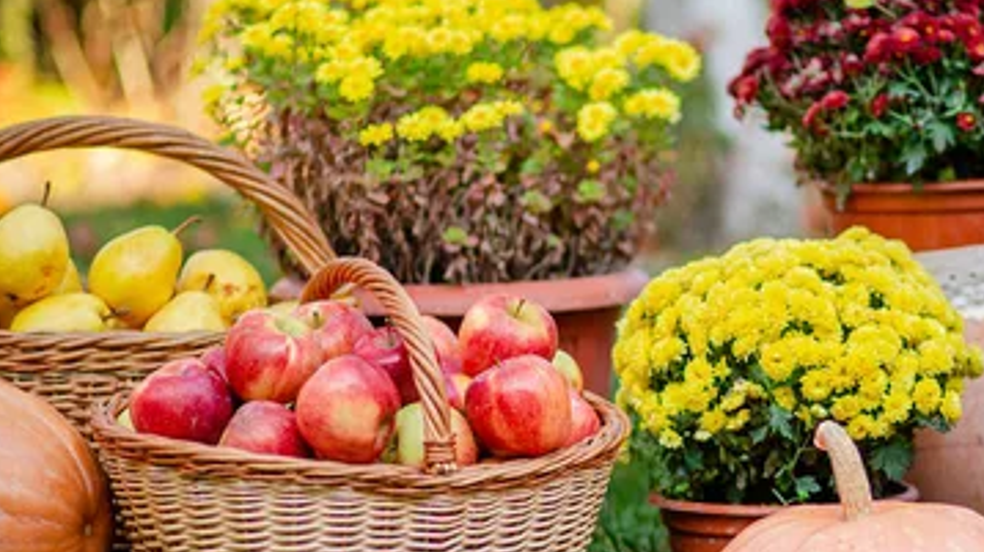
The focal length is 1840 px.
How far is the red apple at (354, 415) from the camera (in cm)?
266.4
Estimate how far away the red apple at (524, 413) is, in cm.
276.2
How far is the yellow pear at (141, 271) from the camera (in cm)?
325.2
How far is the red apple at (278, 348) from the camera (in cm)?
278.5
